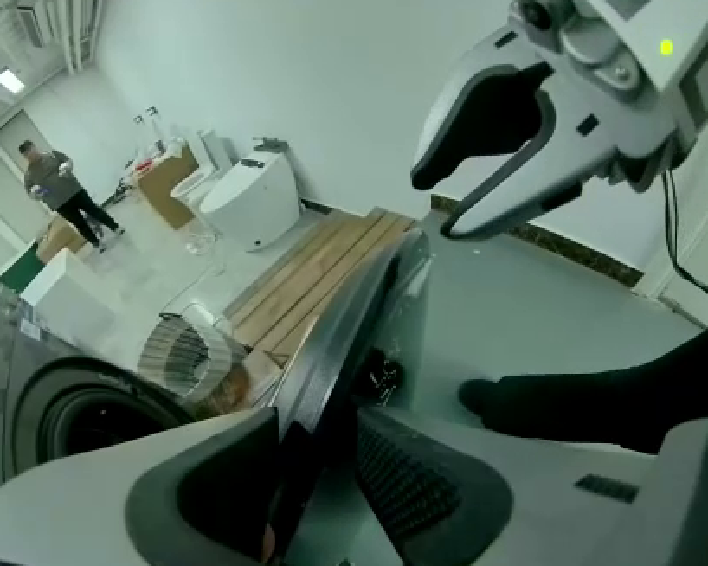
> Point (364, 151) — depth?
162.3 centimeters
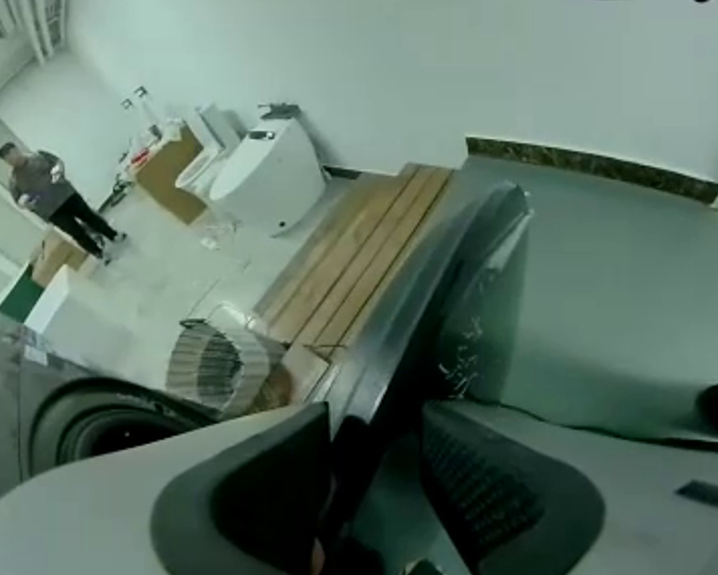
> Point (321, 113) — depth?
189.5 centimeters
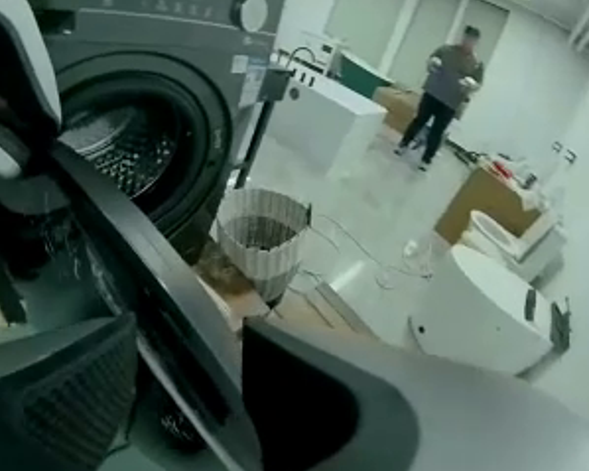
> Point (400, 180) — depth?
378.6 centimeters
